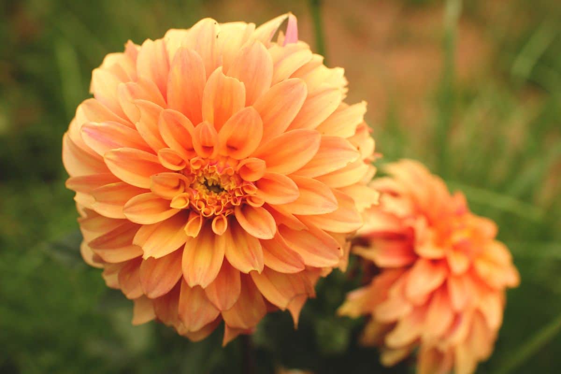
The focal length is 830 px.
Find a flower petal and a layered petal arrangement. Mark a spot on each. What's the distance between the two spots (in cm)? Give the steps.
Flower petal: at (289, 151), depth ≈ 30.7 cm
Layered petal arrangement: at (217, 174), depth ≈ 32.2 cm
Gap in the image plane ≈ 2.9 cm
Depth gap = 32.2 - 30.7 = 1.5 cm
Distance = √(gap in the image plane² + depth gap²) = √(2.9² + 1.5²) = 3.3 cm
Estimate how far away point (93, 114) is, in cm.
31.3
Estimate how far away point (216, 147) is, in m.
0.317
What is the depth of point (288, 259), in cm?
29.8
